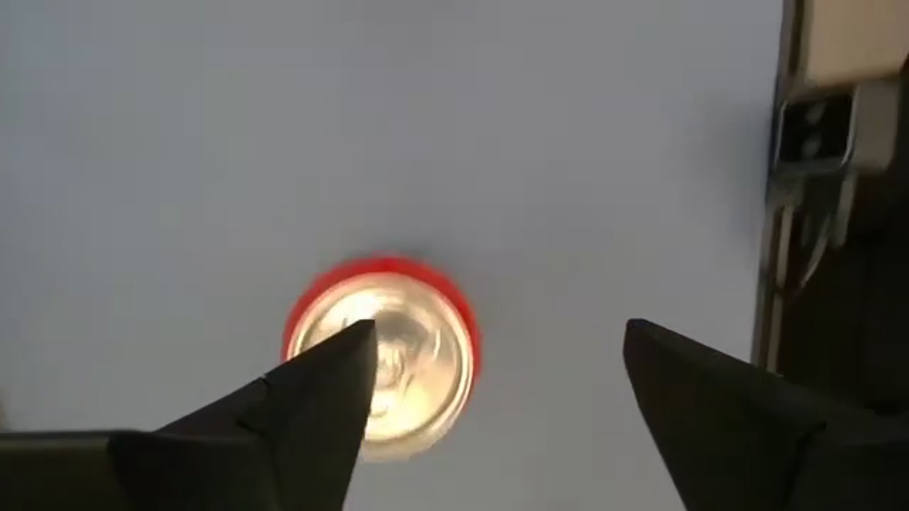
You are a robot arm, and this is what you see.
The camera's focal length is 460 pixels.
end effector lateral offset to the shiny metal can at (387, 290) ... left: 3 centimeters
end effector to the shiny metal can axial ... 4 centimeters
